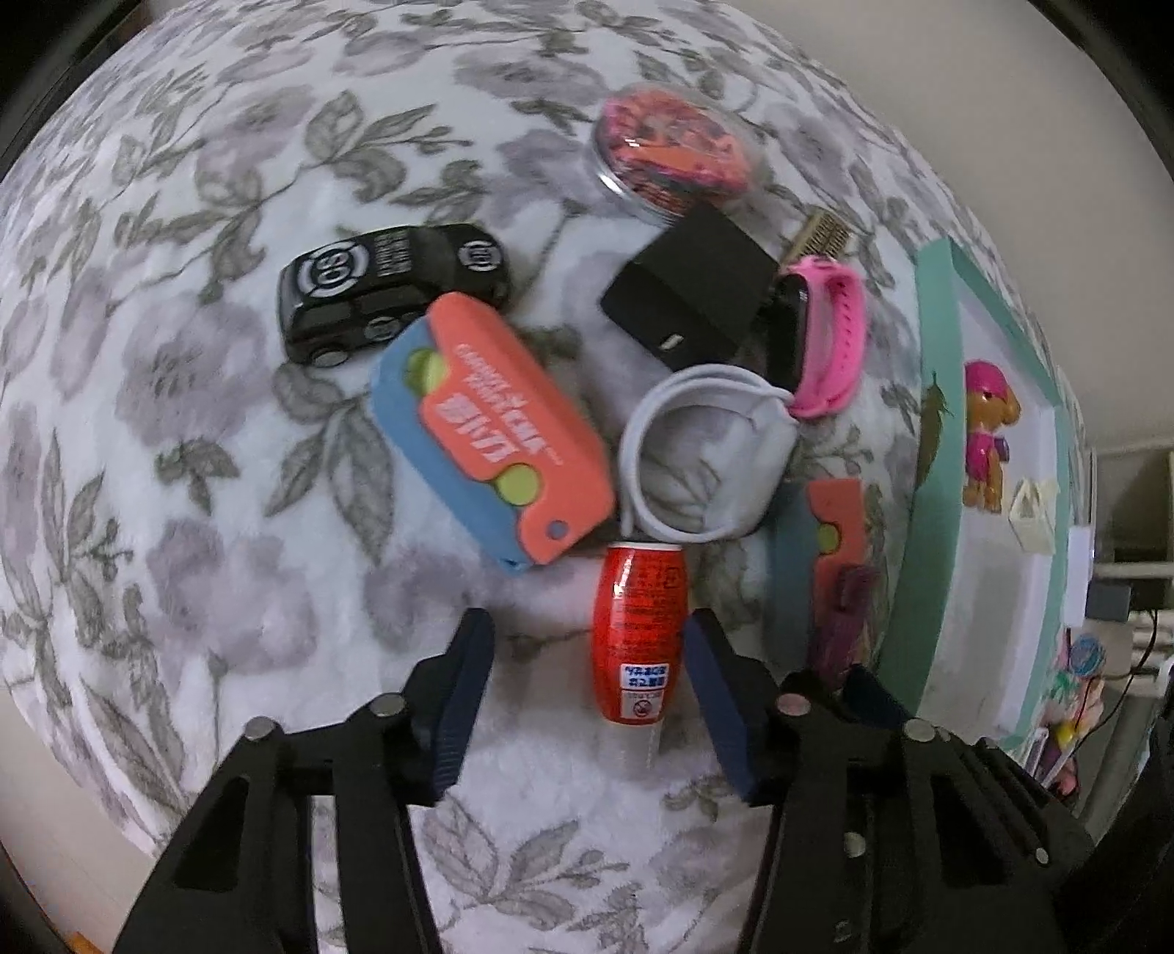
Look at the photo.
1. Is the orange-and-blue case at column 500, row 434 over 7.8 centimeters wide?
[A] No
[B] Yes
A
2. Horizontally in the image, is the black toy car on the left or the right of the small red bottle?
[A] right
[B] left
B
3. Toward the small red bottle, does the black toy car need to move up or down in the image?
[A] up
[B] down
B
4. To head to the black toy car, should the orange-and-blue case at column 500, row 434 move down or up in the image?
[A] down
[B] up
B
